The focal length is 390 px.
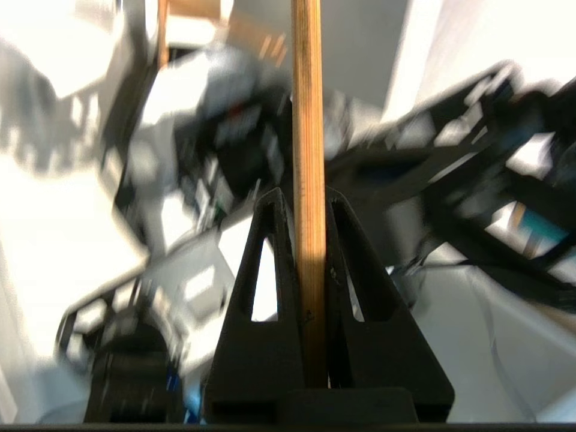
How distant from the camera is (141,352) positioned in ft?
1.280

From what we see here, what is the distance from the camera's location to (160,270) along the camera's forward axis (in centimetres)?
49.7

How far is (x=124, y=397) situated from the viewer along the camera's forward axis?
338mm

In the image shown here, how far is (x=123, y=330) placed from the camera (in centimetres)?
42.5

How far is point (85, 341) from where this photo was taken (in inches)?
17.67

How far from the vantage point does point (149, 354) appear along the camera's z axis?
392 millimetres
